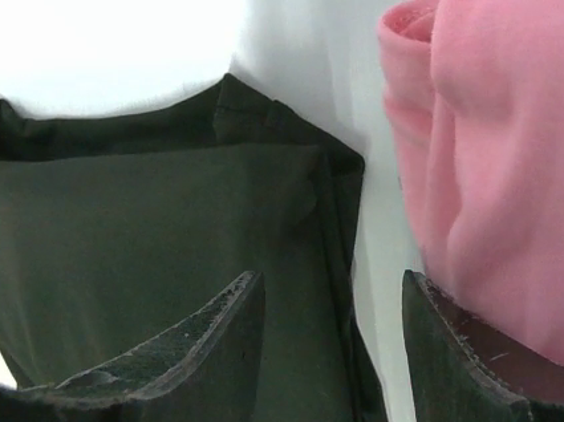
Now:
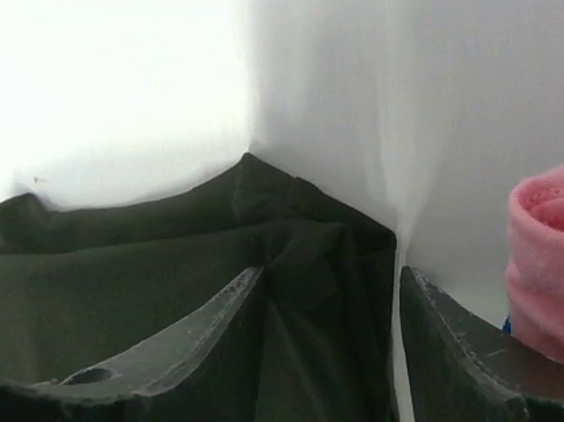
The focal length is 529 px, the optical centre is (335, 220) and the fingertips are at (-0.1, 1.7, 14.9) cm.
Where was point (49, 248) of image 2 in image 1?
[26, 156]
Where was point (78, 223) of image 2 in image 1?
[55, 132]
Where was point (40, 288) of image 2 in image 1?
[19, 196]
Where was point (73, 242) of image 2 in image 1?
[51, 150]
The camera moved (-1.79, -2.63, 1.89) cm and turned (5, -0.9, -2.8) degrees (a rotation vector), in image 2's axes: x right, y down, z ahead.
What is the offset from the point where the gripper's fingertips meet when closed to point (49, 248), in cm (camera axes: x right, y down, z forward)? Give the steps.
Match in image 1: (26, 156)
Lens distortion: small
Corrected for the turn = (26, 156) rotated by (-5, 0.9, 2.8) degrees = (42, 188)
Shift in y = 188 - 248 = -60 px
Pixels from centre = 188 - 220 = -32 px
Depth = (focal length × move down - pixels from centre × move ahead) / shift = (529 × (-2.63) - (-32) × 1.89) / (-60) = (-1391.27 - (-60.48)) / (-60) = -1330.79 / (-60) = 22.2 cm
Right of the camera = (x - centre x) × depth / focal length = (49 - 335) × 22.2 / 529 = -12.0 cm
Down from the camera = (y - centre y) × depth / focal length = (248 - 220) × 22.2 / 529 = 1.2 cm
Offset = (right, down, depth) - fingertips = (-12.0, 1.2, 22.2) - (-0.1, 1.7, 14.9) = (-11.9, -0.5, 7.3) cm
If I closed now, would that point be between the fingertips? no
